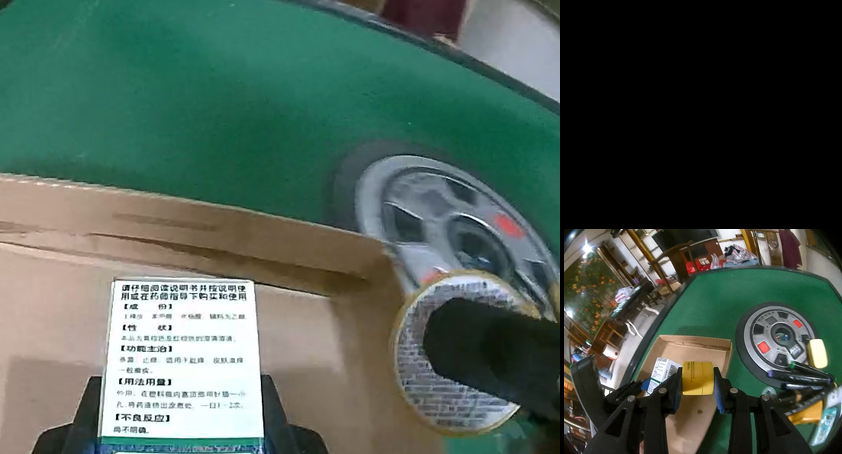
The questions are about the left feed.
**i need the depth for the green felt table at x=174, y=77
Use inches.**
Its depth is about 13 inches.

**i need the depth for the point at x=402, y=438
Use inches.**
Its depth is about 7 inches.

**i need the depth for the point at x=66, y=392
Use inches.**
Its depth is about 6 inches.

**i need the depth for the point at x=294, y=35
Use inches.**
Its depth is about 18 inches.

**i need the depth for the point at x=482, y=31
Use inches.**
Its depth is about 71 inches.

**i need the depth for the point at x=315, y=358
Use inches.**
Its depth is about 8 inches.

